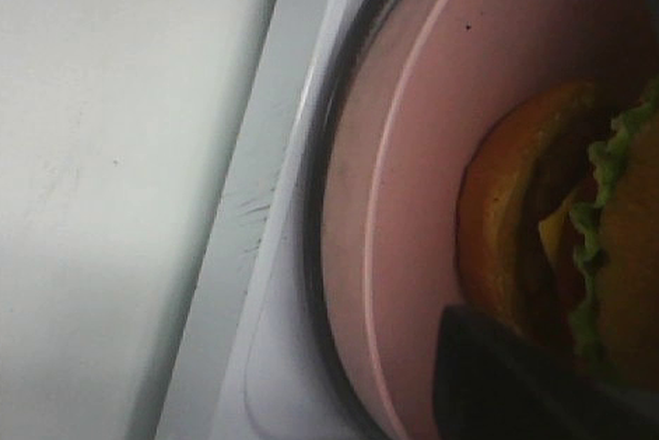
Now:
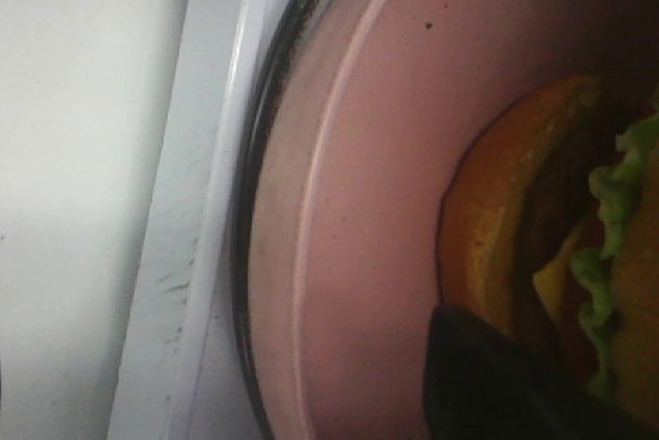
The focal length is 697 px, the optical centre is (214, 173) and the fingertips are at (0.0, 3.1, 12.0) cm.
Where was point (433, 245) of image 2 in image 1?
[454, 206]
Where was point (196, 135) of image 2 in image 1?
[282, 93]
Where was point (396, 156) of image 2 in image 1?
[434, 129]
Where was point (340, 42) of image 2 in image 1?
[410, 33]
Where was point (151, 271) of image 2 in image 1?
[233, 199]
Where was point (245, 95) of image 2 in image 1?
[327, 63]
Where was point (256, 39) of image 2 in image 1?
[338, 21]
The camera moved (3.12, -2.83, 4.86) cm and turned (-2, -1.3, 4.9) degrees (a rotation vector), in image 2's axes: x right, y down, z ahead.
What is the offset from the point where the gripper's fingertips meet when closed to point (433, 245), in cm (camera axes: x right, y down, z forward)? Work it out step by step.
In image 1: (454, 206)
Lens distortion: small
Without the rotation = (454, 206) rotated by (2, 1.3, -4.9) degrees = (473, 160)
Disparity in y = 160 − 245 = -85 px
Pixels from centre = 160 − 173 = -13 px
Depth = (focal length × move down − pixels from centre × move ahead) ÷ disparity = (697 × (-2.83) − (-13) × 4.86) ÷ (-85) = (-1972.51 − (-63.18)) ÷ (-85) = -1909.33 ÷ (-85) = 22.5 cm
Right of the camera = (x − centre x) × depth ÷ focal length = (433 − 214) × 22.5 ÷ 697 = 7.1 cm
Down from the camera = (y − centre y) × depth ÷ focal length = (245 − 173) × 22.5 ÷ 697 = 2.3 cm
Offset = (right, down, depth) − fingertips = (7.1, 2.3, 22.5) − (0.0, 3.1, 12.0) = (7.1, -0.8, 10.5) cm
Between the fingers? no
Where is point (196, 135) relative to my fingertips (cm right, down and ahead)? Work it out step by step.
In image 1: (282, 93)
Lens distortion: small
Without the rotation = (282, 93) rotated by (2, 1.3, -4.9) degrees = (290, 62)
Disparity in x = 290 − 196 = 94 px
Pixels from centre = 290 − 214 = 76 px
Depth = (focal length × move right − pixels from centre × move ahead) ÷ disparity = (697 × 3.12 − 76 × 4.86) ÷ 94 = (2174.64 − 369.36) ÷ 94 = 1805.28 ÷ 94 = 19.2 cm
Right of the camera = (x − centre x) × depth ÷ focal length = (196 − 214) × 19.2 ÷ 697 = -0.5 cm
Down from the camera = (y − centre y) × depth ÷ focal length = (135 − 173) × 19.2 ÷ 697 = -1.0 cm
Offset = (right, down, depth) − fingertips = (-0.5, -1.0, 19.2) − (0.0, 3.1, 12.0) = (-0.5, -4.1, 7.2) cm
Between the fingers? no
